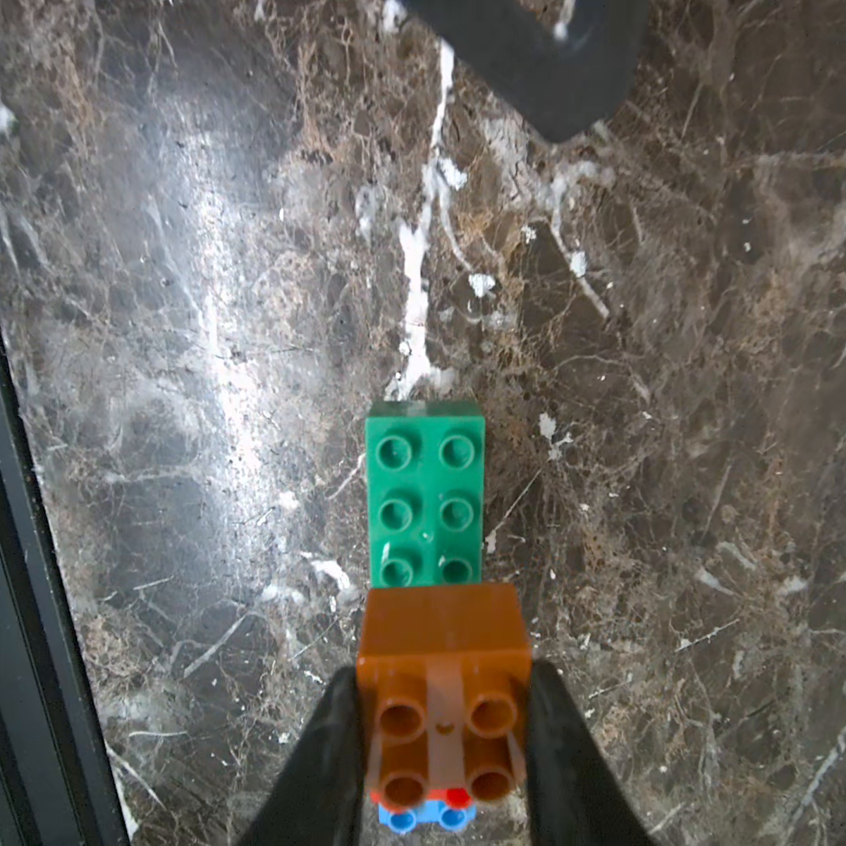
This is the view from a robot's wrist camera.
**Question:** Viewing this photo on a small screen that starts at the top and scrolls down, which of the square orange studded plastic brick @ (443, 659) or the green brick @ (424, 438) comes into view last?
**Answer:** the square orange studded plastic brick

**Question:** If you read the image row by row starting at the bottom edge, which of the green brick @ (424, 438) or the square orange studded plastic brick @ (443, 659) comes up first?
**Answer:** the square orange studded plastic brick

